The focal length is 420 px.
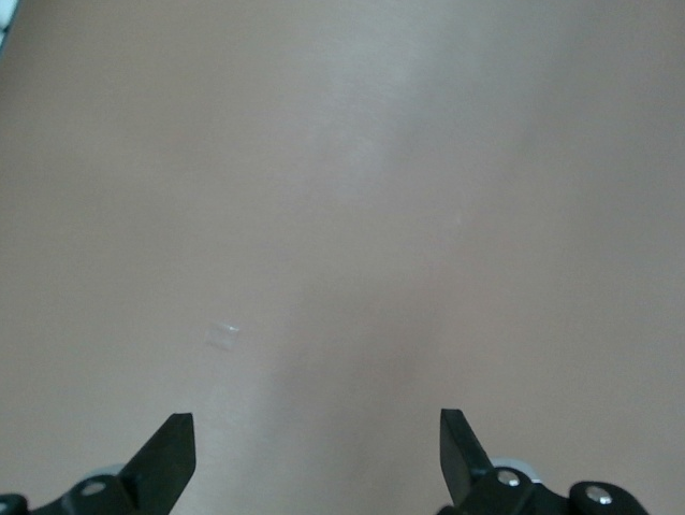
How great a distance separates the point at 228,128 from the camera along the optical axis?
36.7cm

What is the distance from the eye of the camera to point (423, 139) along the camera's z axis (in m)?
0.36

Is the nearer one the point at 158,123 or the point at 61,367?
the point at 158,123

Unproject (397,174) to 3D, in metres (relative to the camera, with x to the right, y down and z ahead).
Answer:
(0.049, -0.073, 0.368)

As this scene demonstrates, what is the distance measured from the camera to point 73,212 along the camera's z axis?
0.38 m

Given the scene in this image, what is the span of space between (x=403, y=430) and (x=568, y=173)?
279 mm

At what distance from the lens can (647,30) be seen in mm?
351

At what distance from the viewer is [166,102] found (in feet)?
1.20

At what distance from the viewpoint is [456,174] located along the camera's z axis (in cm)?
36.7

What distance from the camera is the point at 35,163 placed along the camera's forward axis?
0.37m

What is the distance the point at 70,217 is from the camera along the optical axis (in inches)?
14.87

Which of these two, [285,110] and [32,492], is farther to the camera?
[32,492]

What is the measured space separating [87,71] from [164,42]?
7.3 cm

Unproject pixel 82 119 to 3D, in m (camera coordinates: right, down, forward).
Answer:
(-0.231, -0.122, 0.369)

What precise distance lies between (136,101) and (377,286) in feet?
0.88

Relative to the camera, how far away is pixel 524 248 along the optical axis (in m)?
0.37

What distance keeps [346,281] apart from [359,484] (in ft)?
0.65

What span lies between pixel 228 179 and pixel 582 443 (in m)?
0.41

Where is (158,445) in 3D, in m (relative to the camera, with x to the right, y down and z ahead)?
(-0.056, 0.057, 0.125)

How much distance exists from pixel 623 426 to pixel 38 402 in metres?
0.56
